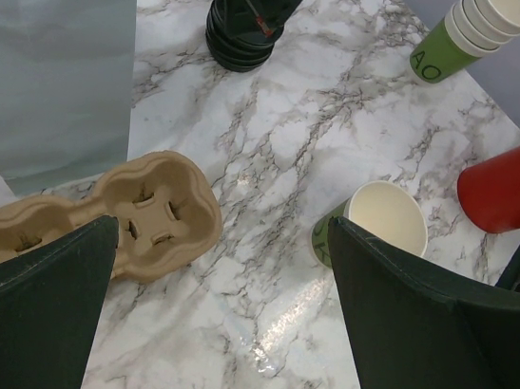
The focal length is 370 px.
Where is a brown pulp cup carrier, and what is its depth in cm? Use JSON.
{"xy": [160, 196], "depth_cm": 37.7}
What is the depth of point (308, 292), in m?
0.42
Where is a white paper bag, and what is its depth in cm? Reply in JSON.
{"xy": [32, 21], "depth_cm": 18.0}
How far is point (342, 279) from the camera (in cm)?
12.9
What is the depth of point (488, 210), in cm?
50.6
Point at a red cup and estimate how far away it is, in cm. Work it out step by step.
Location: (497, 191)
Edge pixels: (496, 158), (512, 229)
Apparent size = √((512 - 496)² + (229 - 158)²) = 73 px
Physical size ≈ 10.0 cm
Depth = focal length × physical size / apparent size = 370 × 10.0 / 73 = 50.7 cm
